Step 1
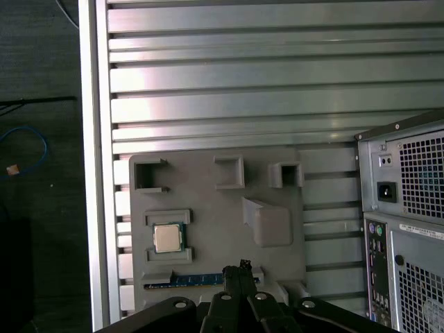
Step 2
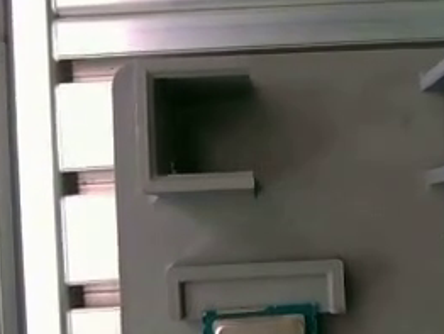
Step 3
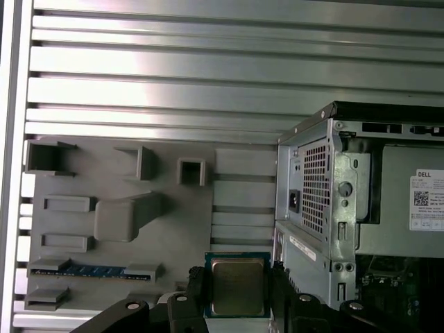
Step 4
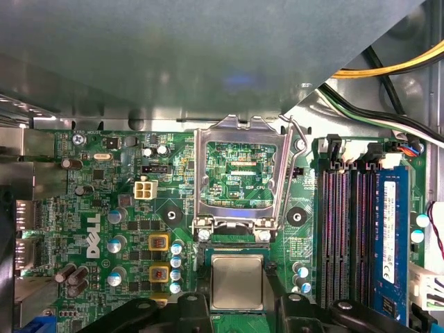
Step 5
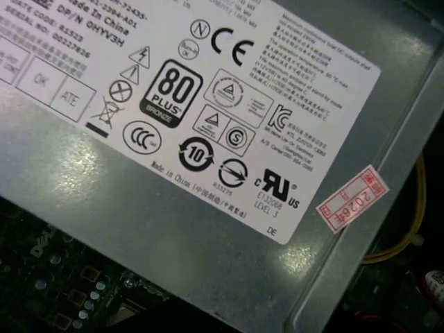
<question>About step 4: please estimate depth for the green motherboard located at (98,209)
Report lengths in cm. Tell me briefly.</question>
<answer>Around 16.3 cm.</answer>
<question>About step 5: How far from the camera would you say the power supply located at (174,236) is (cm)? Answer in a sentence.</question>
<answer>I'd estimate 5.5 cm.</answer>
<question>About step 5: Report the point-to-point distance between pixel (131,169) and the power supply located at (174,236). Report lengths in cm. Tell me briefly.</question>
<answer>Straight line: 1.6 cm.</answer>
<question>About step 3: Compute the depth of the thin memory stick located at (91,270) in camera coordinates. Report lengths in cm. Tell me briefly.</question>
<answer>Around 31.9 cm.</answer>
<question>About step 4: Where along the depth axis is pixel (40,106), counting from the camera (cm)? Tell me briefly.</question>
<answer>Around 13.9 cm.</answer>
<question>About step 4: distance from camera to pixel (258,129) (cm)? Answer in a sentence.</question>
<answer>Its depth is about 13.5 cm.</answer>
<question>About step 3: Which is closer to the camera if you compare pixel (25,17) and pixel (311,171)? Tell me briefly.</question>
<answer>Pixel (311,171), by the look of it.</answer>
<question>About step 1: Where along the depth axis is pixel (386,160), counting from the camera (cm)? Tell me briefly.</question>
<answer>Roughly 32.4 cm.</answer>
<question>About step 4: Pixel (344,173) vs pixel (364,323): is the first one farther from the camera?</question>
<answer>yes</answer>
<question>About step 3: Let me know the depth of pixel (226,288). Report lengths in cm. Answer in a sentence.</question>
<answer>It's 15.1 cm away.</answer>
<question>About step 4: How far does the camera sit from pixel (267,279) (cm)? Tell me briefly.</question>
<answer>Maybe 14.6 cm.</answer>
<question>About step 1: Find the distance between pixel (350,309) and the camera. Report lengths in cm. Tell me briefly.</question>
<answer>36.2 cm.</answer>
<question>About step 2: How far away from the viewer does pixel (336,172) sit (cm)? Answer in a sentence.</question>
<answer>I'd say 23.2 cm.</answer>
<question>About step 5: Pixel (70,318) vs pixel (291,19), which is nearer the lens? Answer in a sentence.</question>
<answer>It's pixel (291,19).</answer>
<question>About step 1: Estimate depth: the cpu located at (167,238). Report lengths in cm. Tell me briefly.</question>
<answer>Close to 33.3 cm.</answer>
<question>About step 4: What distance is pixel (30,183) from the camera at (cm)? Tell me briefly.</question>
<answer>Approximately 13.2 cm.</answer>
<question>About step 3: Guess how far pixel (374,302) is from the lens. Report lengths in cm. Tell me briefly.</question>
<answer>Around 32.6 cm.</answer>
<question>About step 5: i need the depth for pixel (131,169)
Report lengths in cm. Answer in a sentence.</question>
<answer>The depth is 5.4 cm.</answer>
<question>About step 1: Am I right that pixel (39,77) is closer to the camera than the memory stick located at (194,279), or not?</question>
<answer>no</answer>
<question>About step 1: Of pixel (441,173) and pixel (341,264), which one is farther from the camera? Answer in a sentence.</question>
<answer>Pixel (341,264), it's more distant.</answer>
